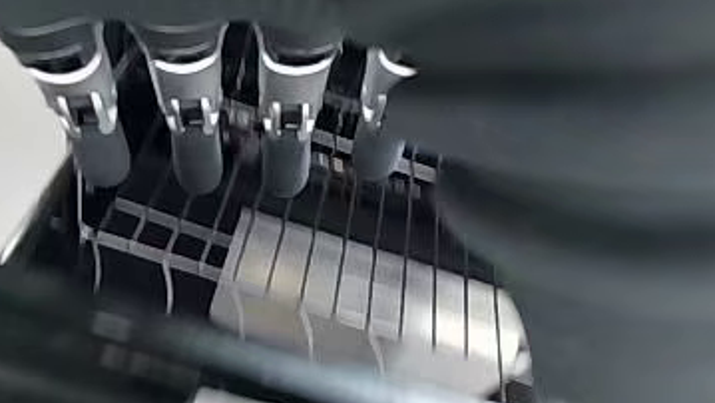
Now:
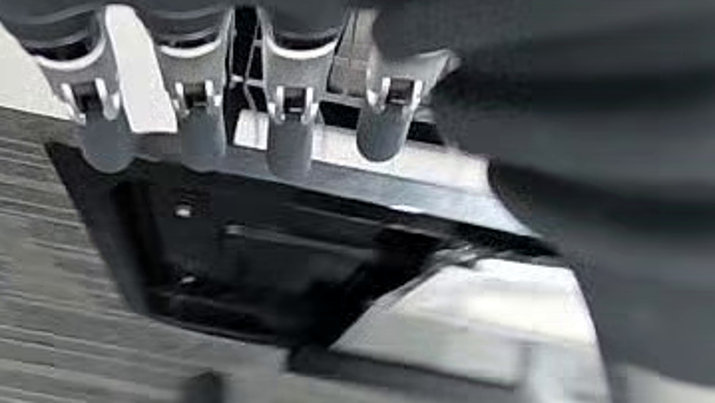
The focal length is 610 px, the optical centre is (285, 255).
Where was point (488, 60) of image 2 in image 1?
on the gripper
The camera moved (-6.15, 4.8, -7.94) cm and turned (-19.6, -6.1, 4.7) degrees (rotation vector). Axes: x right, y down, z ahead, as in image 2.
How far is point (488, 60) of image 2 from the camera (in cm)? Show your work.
Same point in image 1: it moves with the camera, so can't triangulate
Depth by eye ≈ 6.6 cm
